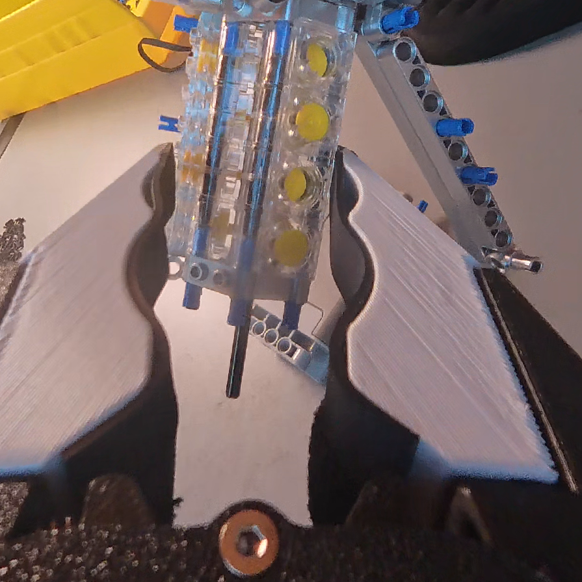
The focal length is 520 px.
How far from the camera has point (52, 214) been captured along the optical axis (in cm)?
41.8

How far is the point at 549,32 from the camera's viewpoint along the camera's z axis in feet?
0.859

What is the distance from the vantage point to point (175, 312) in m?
0.303

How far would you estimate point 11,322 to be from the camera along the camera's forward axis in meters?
0.081

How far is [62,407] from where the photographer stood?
71 mm
